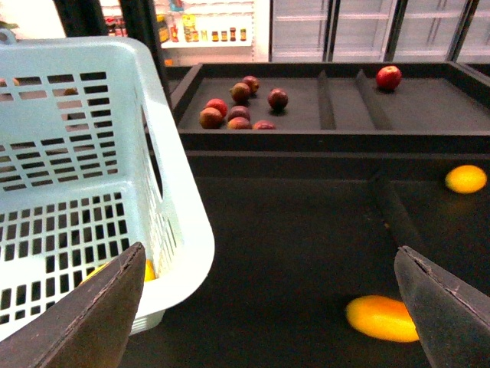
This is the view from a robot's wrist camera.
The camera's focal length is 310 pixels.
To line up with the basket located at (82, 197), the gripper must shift left.
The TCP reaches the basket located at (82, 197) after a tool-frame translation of 22.3 cm left, 14.1 cm down and 26.2 cm forward.
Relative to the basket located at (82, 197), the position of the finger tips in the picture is lower.
